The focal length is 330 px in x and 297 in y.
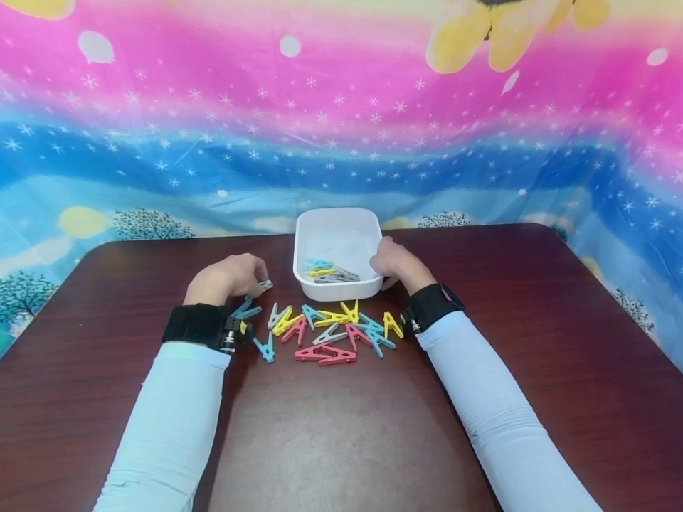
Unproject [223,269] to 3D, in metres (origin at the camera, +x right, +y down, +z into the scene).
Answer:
(-0.161, 0.021, 0.484)

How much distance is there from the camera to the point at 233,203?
2.186ft

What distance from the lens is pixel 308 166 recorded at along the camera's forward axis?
1.982 ft

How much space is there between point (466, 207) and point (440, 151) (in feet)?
0.645

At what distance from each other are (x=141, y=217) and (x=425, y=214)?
0.572 metres

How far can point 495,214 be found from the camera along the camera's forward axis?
2.406 feet

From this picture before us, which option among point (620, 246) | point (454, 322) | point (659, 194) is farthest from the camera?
point (620, 246)

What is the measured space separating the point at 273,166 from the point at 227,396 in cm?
41.3

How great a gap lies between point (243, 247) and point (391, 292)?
33.2 centimetres

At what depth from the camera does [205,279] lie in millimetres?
461

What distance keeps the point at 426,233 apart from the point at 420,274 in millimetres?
325

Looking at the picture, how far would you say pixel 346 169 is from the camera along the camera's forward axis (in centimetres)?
60.6

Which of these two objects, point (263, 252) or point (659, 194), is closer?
point (659, 194)

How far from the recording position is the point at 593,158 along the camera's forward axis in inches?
25.16

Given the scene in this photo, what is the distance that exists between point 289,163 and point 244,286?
9.99 inches

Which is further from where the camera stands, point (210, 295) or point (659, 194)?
point (659, 194)

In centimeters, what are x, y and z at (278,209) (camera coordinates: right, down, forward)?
(-12.6, -10.4, 69.8)

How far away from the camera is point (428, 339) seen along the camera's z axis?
44.4 centimetres

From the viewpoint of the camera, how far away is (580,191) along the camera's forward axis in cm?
69.4

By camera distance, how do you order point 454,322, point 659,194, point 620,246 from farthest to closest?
point 620,246, point 659,194, point 454,322

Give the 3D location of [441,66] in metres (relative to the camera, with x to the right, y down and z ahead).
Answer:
(0.140, -0.296, 0.456)

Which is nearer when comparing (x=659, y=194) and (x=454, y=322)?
(x=454, y=322)

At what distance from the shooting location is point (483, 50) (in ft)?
1.455
